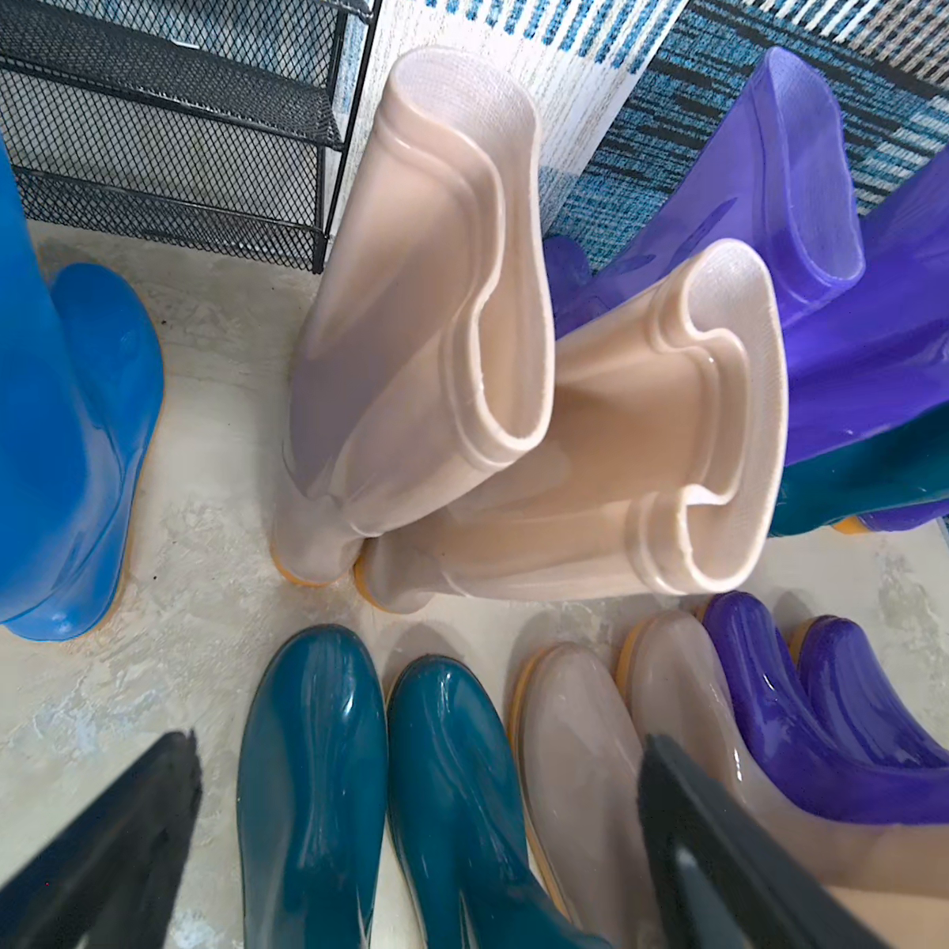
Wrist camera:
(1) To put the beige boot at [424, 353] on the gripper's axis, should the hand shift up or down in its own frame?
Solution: up
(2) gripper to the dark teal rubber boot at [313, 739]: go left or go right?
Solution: left
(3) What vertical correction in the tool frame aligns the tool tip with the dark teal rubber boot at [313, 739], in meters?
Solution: 0.166 down
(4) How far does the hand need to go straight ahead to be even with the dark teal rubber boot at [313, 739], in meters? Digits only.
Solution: 0.129
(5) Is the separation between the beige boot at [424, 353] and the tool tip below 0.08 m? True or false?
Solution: False
